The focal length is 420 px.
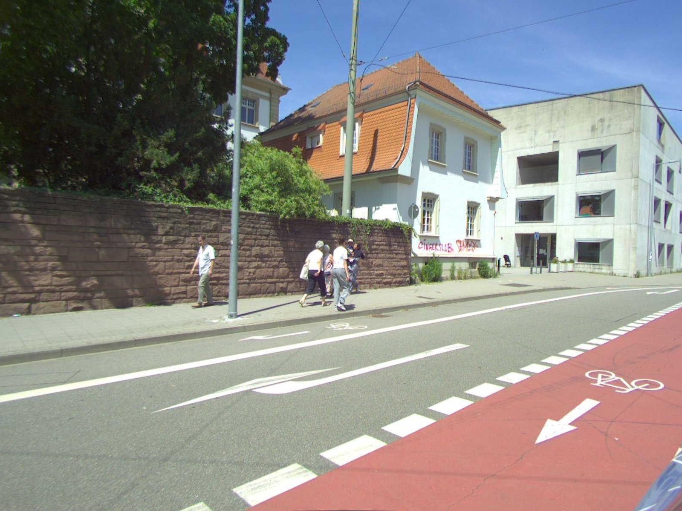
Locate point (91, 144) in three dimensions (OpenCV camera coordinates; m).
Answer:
(-6.90, -2.96, 11.74)

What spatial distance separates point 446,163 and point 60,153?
15072mm

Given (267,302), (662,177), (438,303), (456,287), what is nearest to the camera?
(267,302)

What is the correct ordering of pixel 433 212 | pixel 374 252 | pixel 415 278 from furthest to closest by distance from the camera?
1. pixel 433 212
2. pixel 415 278
3. pixel 374 252

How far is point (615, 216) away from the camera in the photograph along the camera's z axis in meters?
31.5

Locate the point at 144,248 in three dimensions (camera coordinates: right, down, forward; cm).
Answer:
(-453, -15, 981)

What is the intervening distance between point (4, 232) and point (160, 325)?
3422mm

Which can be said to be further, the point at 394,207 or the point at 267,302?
the point at 394,207

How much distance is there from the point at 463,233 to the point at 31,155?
17.5 metres

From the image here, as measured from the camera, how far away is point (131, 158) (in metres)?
12.2

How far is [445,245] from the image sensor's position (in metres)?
20.0

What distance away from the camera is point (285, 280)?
1263cm

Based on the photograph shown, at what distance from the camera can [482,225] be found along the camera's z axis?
22.3m

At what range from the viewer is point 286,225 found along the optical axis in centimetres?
1252

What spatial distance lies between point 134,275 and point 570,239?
3342 centimetres

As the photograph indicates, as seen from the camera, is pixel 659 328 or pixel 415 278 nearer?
pixel 659 328

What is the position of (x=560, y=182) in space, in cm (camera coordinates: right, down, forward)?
(1796, -577, 3431)

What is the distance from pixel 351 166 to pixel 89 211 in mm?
9275

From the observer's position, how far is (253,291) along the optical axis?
1189cm

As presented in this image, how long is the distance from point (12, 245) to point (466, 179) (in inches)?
726

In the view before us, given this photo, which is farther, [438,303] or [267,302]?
[438,303]

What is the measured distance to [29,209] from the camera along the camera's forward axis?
8.31 metres

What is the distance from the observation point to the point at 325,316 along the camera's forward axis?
9.69 meters
